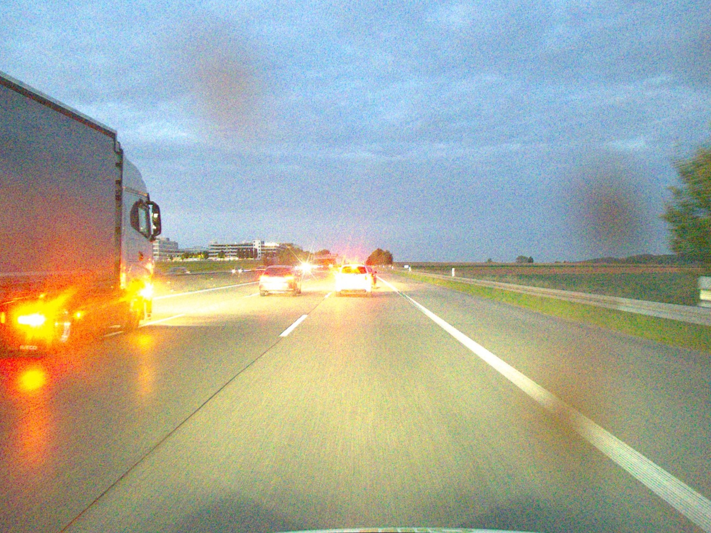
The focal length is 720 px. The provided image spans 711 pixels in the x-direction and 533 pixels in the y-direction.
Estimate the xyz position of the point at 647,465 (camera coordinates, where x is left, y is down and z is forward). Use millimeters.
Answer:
(-2227, 1450, 5409)

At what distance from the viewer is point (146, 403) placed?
7904mm

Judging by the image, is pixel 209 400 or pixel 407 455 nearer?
pixel 407 455

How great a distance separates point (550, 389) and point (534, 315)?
13671 mm

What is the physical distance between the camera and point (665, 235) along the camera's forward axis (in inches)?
822

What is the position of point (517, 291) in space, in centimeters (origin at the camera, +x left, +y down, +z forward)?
(-665, 97, 2936)

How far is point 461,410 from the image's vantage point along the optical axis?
7515 mm

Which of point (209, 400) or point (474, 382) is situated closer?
point (209, 400)

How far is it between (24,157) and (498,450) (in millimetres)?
8414

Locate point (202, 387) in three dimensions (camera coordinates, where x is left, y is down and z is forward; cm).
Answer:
(189, 142, 893)

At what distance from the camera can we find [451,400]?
8074 mm

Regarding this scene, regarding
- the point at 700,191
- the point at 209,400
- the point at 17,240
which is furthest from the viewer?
the point at 700,191

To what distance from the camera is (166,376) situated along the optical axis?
9.83 metres

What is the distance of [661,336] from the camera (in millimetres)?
14770

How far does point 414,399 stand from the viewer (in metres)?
8.23

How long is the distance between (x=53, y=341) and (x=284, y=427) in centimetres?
717

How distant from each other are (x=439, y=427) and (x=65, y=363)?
677 cm

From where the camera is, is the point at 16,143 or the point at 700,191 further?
the point at 700,191

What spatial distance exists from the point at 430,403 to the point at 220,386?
8.80 ft

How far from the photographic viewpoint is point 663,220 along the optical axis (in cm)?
2140

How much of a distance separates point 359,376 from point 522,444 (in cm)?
396

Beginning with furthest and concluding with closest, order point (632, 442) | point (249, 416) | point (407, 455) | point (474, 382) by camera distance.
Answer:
point (474, 382), point (249, 416), point (632, 442), point (407, 455)

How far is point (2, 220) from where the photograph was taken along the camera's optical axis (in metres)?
10.2
